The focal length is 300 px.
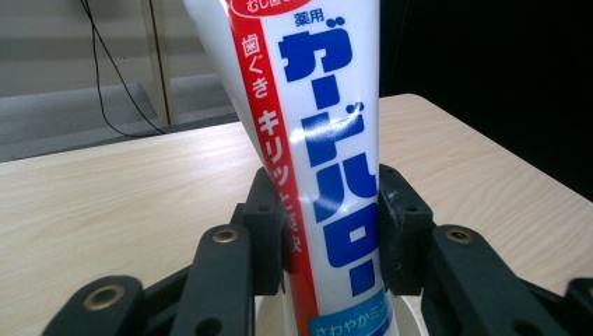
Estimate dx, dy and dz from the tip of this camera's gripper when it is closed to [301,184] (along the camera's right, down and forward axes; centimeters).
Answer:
(-0.8, -0.3, -3.3)

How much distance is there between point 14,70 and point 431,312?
55.31 inches

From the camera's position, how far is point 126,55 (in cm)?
116.9

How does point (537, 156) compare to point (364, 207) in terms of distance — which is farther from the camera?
point (537, 156)

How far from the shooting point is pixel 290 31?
7.4 centimetres

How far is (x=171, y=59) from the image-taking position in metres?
1.303

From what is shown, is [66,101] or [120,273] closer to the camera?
[120,273]

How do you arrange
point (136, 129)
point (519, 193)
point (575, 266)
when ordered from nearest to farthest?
1. point (575, 266)
2. point (519, 193)
3. point (136, 129)

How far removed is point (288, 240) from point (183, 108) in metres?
1.590

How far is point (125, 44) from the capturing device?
1.143 m

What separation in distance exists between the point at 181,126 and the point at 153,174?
4.394ft

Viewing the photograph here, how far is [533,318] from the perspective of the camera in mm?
49

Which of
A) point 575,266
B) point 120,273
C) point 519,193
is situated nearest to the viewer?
point 120,273

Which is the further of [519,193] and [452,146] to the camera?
[452,146]

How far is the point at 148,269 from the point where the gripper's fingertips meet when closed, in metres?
0.189

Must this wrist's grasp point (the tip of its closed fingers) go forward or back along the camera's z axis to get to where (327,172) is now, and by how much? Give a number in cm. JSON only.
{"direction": "back", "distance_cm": 3.2}

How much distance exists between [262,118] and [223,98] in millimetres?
1660

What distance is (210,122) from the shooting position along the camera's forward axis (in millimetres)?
1618

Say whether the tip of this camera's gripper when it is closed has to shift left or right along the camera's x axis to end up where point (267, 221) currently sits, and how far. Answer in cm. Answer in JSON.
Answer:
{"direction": "left", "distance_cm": 1.7}

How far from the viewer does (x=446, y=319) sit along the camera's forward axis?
68mm

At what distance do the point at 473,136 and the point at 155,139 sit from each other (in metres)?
0.458

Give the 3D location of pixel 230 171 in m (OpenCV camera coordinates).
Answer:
(-0.073, 0.004, 0.333)

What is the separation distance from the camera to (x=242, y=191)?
1.029 feet

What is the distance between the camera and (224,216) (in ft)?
0.937

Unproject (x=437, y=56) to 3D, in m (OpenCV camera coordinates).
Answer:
(0.515, -0.410, 1.109)

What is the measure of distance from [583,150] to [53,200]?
3.707ft

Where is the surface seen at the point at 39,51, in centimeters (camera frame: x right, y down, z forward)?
(-86.4, -39.4, 101.4)
